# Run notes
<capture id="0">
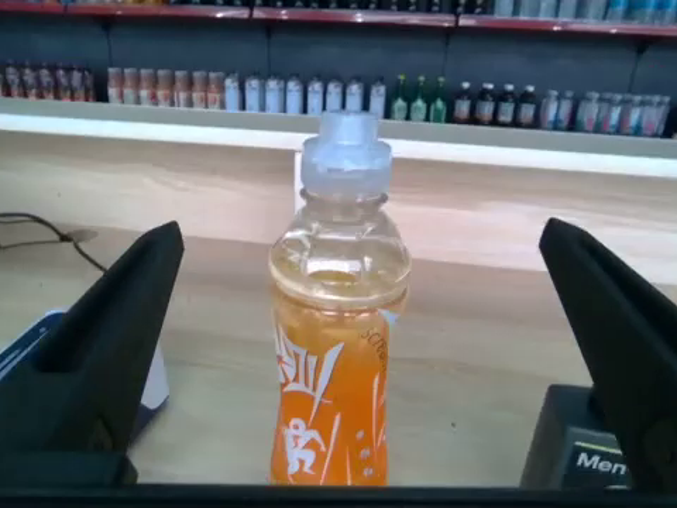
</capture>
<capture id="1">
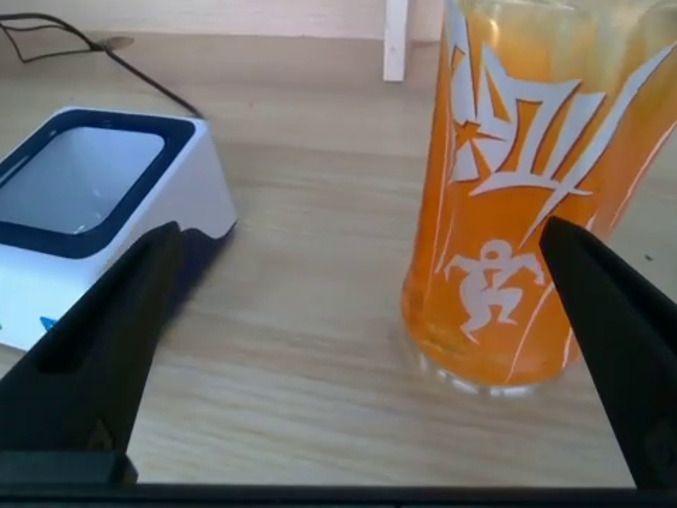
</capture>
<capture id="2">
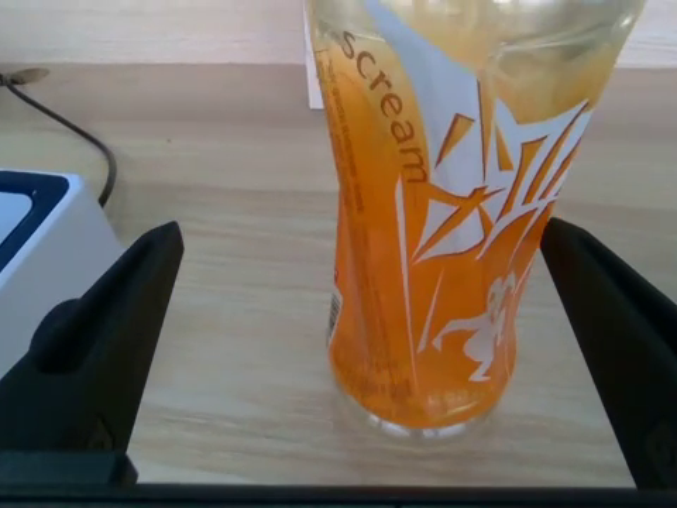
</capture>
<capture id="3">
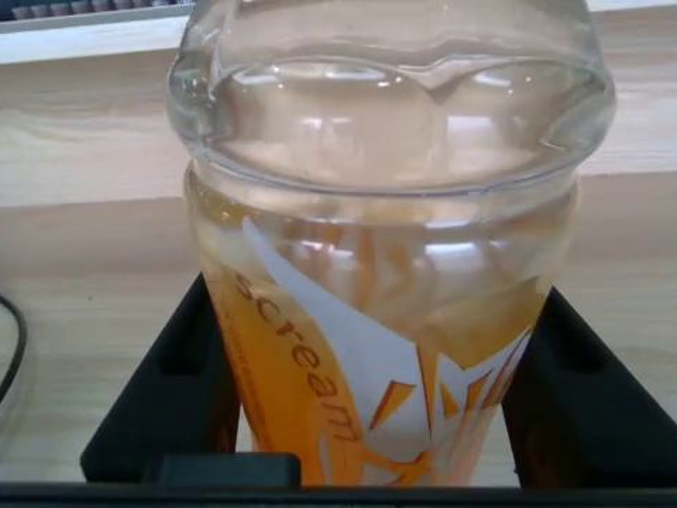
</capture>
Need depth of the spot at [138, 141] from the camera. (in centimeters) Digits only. 42.0
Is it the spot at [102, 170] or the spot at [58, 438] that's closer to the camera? spot at [58, 438]
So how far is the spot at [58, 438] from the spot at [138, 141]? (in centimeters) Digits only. 27.7
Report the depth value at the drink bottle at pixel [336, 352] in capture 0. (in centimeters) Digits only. 17.1
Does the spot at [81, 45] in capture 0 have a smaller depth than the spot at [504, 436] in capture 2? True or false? false
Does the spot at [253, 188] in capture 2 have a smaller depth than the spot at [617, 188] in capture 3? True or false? true
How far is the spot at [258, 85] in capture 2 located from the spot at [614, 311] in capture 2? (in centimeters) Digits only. 38.0
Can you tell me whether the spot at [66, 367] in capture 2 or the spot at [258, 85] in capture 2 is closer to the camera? spot at [66, 367] in capture 2
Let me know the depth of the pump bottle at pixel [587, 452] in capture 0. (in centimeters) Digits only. 19.8
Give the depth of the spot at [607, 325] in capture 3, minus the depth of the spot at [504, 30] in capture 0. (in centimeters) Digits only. -142.8
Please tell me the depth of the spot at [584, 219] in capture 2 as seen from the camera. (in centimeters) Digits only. 26.2
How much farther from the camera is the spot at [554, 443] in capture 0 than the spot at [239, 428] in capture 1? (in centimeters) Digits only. 3.1
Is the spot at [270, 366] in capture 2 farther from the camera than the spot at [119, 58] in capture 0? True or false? false
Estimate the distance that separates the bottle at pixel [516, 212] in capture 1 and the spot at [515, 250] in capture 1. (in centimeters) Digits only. 1.3
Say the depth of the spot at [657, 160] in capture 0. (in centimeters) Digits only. 43.3
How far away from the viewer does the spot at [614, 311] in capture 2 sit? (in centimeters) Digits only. 9.2
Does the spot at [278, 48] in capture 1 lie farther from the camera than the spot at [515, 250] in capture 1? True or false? true
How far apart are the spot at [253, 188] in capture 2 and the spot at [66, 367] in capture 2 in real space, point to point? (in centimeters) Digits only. 22.6
